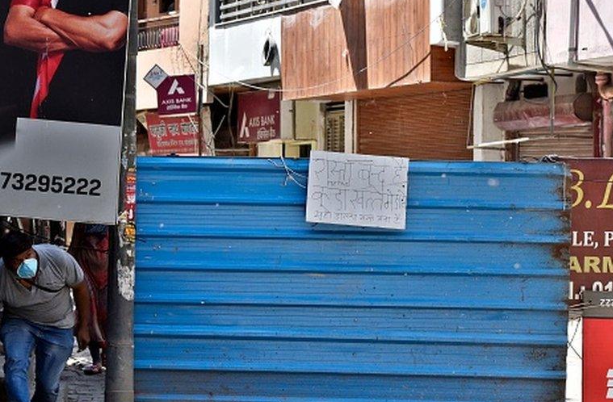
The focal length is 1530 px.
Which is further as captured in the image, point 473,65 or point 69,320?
point 473,65

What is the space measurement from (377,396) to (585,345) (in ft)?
4.44

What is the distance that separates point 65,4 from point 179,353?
2.29m

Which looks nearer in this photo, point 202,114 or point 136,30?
point 136,30

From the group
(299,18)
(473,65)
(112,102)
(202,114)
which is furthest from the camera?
(202,114)

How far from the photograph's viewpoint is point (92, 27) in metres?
9.14

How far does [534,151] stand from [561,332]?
39.5 ft

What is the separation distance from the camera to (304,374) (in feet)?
31.5

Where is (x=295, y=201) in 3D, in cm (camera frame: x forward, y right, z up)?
(959, -7, 0)

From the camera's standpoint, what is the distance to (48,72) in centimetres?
905

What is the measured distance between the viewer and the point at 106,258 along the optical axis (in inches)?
518

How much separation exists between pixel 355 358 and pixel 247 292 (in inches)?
31.3

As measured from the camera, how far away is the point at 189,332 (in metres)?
9.58

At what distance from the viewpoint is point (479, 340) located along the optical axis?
9.60 m

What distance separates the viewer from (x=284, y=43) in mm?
26157

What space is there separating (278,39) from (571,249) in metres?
16.8

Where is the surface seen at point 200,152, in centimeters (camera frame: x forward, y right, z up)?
(3050, -211, 96)

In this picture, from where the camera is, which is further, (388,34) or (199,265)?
(388,34)

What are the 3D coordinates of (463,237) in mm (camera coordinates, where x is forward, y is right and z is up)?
(9582, 985, -230)

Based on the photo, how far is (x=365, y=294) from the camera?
9591 mm

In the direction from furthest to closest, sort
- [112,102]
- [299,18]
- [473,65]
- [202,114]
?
[202,114]
[299,18]
[473,65]
[112,102]

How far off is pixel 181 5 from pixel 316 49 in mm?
6290

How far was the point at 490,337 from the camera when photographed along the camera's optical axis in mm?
9612
